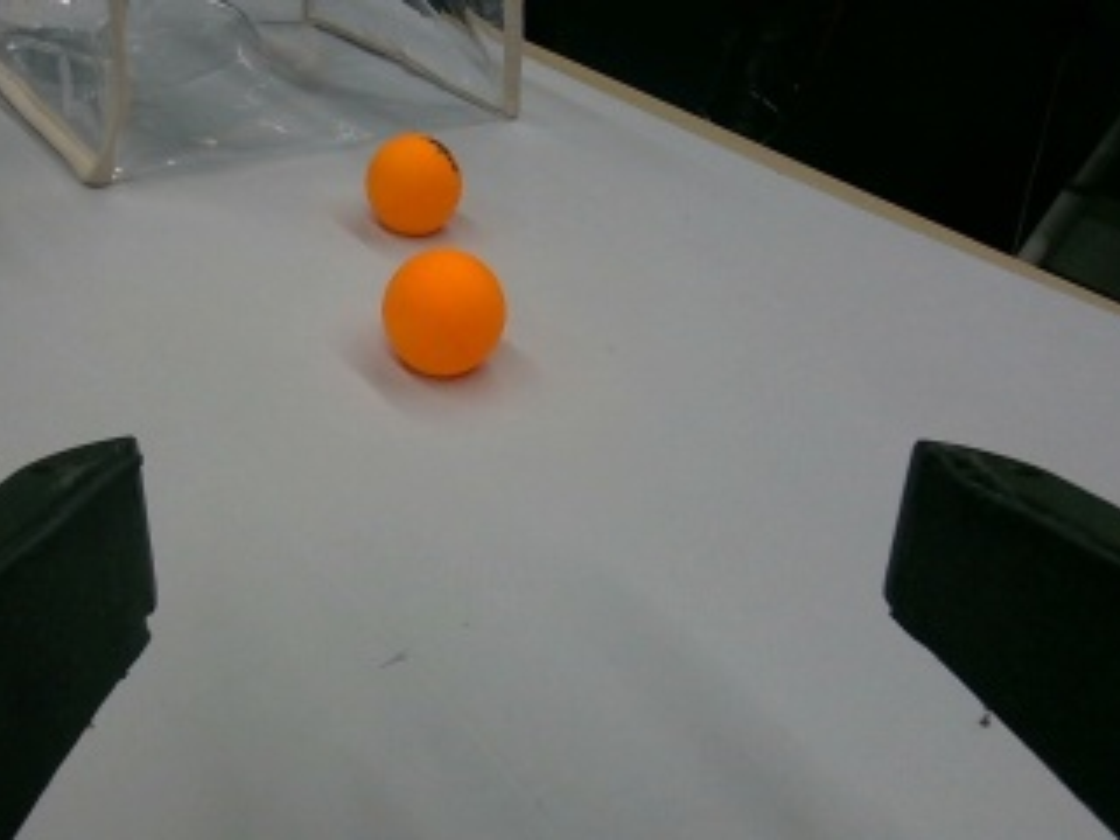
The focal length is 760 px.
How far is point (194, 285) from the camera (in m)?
0.27
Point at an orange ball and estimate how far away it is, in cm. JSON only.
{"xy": [442, 295], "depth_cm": 23.1}
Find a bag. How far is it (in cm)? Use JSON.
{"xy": [152, 82], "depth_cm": 40.9}
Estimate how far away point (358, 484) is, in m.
0.21
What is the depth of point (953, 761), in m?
0.17
